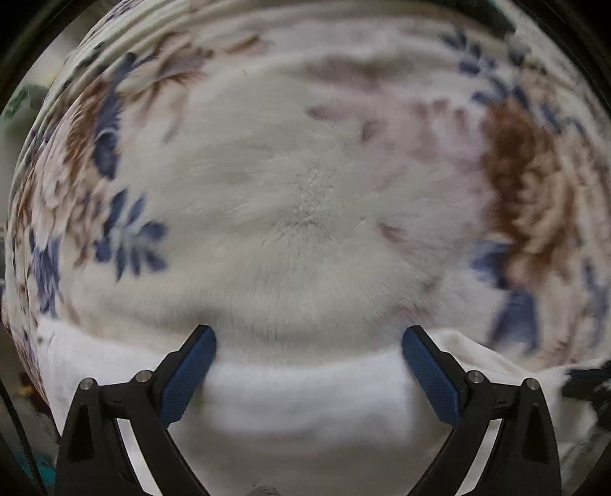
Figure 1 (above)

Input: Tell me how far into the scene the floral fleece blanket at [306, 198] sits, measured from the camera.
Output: 9.9cm
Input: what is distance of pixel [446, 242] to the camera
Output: 9.6cm
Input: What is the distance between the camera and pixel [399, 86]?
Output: 9.4cm
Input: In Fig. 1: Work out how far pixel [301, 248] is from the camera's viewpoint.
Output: 10.0cm
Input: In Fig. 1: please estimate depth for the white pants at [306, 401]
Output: 9.9cm
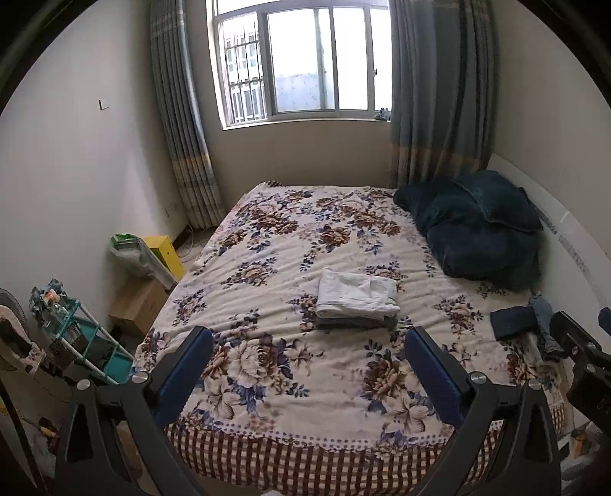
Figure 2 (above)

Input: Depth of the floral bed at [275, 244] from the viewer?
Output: 118.6cm
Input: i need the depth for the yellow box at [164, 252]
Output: 155.7cm
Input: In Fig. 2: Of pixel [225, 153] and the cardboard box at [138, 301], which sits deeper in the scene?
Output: pixel [225, 153]
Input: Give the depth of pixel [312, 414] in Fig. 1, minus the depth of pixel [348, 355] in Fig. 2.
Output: -61.3cm
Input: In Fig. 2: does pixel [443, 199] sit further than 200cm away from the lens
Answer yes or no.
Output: no
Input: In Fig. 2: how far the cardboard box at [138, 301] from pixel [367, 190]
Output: 178.5cm
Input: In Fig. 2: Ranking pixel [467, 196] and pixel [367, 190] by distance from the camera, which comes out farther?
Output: pixel [367, 190]
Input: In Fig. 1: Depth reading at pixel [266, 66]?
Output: 9.6cm
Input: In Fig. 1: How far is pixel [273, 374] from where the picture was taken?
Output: 10.1cm
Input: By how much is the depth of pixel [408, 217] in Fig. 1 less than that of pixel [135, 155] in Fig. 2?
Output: 126.1cm
